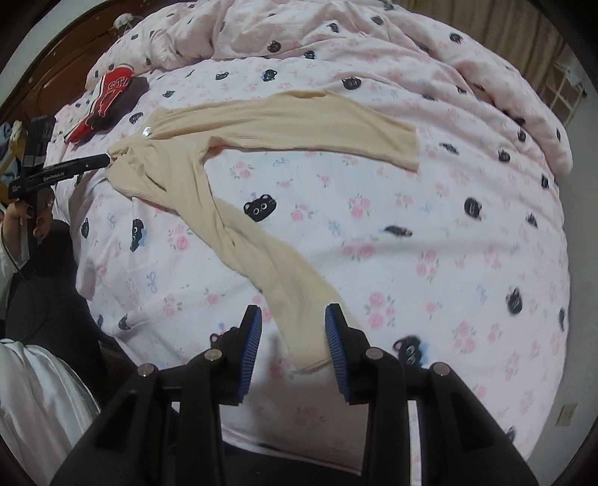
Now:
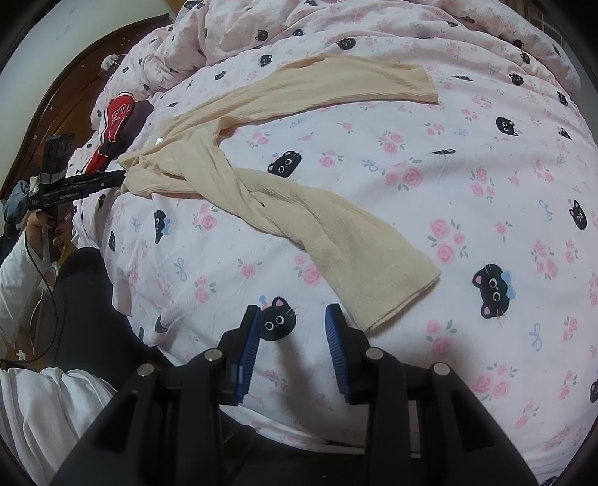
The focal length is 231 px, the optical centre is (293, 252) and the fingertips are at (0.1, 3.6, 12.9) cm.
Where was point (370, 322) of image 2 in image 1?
[305, 364]
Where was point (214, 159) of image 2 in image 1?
[197, 179]
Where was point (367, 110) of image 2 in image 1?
[348, 165]
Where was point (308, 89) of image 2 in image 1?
[300, 126]
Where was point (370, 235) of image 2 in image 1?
[317, 297]
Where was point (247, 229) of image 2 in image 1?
[216, 261]
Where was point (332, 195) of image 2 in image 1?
[293, 253]
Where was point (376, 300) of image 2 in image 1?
[311, 350]
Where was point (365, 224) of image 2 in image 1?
[315, 288]
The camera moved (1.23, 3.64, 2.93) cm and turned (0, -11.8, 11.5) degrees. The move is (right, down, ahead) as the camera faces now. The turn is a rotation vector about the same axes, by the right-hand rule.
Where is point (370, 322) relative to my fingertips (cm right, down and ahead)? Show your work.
Match in image 1: (305, 364)
Lens distortion: too large to triangulate
Depth ≈ 11.6 cm
Right of the camera ≈ 4.2 cm
Down from the camera ≈ 3.8 cm
Offset = (right, down, depth) − fingertips = (4.2, 3.8, 11.6) − (0.1, 3.6, 12.9) = (4.1, 0.2, -1.3) cm
If I closed now, would that point be between the fingertips? maybe
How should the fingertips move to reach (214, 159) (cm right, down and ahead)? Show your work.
Match in image 1: (197, 179)
Lens distortion: too large to triangulate
Depth ≈ 21.7 cm
Right of the camera ≈ -8.3 cm
Down from the camera ≈ -9.7 cm
Offset = (right, down, depth) − fingertips = (-8.3, -9.7, 21.7) − (0.1, 3.6, 12.9) = (-8.4, -13.3, 8.8) cm
If I closed now, would that point be between the fingertips? no
